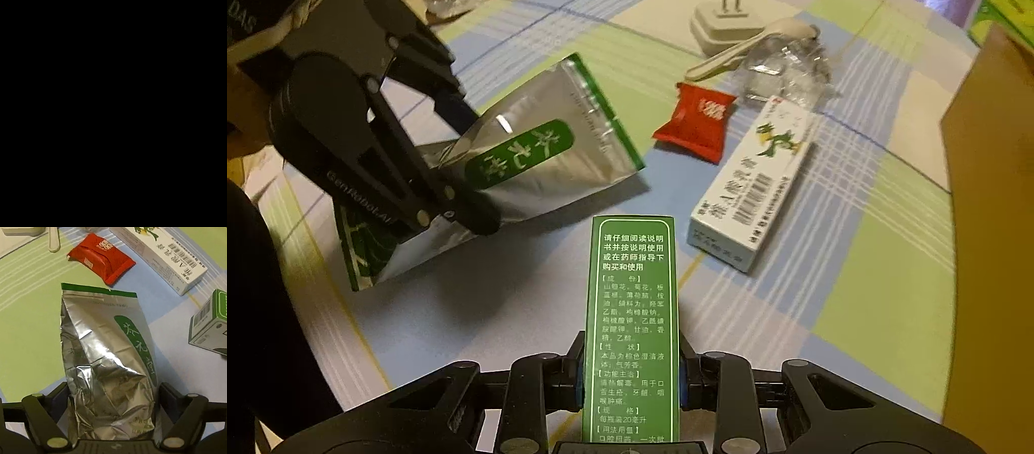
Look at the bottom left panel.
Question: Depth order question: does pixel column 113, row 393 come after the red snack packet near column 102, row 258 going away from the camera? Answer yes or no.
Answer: No.

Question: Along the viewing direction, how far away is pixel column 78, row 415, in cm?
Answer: Somewhere near 13.1 cm.

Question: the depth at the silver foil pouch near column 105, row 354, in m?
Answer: Maybe 0.122 m.

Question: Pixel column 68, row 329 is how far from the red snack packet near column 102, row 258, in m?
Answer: Estimated: 0.101 m.

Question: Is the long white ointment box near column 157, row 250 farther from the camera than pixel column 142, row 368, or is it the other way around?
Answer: the long white ointment box near column 157, row 250

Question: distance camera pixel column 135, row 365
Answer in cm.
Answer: I'd estimate 12.4 cm.

